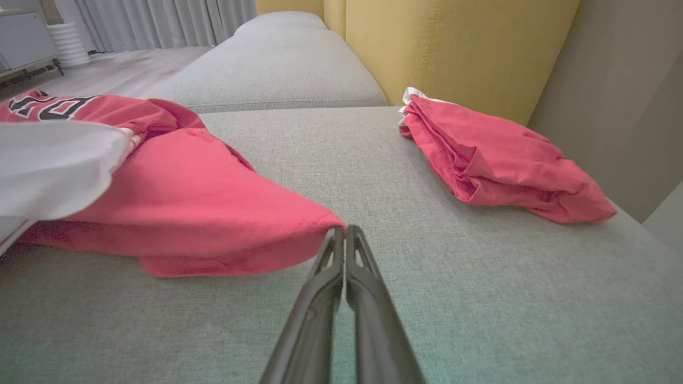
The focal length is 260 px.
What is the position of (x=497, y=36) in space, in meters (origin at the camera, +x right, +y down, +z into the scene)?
(0.280, -0.320, 0.460)

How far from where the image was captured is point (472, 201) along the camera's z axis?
0.19 metres

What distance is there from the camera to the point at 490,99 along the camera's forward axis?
0.54m

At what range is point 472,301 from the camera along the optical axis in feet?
0.52

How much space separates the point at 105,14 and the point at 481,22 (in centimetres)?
397.9

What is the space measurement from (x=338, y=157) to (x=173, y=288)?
17.8 centimetres

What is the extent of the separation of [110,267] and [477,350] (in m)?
0.23

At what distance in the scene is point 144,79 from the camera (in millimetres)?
1914

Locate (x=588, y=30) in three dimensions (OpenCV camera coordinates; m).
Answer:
(0.453, -0.336, 0.453)

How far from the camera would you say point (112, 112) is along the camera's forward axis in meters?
0.18

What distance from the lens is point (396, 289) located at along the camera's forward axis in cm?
16.1

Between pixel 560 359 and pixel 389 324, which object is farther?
pixel 560 359

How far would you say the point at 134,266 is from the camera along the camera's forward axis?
164mm

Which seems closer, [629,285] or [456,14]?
[629,285]

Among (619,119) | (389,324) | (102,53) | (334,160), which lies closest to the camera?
(389,324)

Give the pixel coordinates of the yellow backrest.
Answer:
[453, 48]

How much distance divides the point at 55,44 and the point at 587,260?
11.728 ft

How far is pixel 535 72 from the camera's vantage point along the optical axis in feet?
1.69
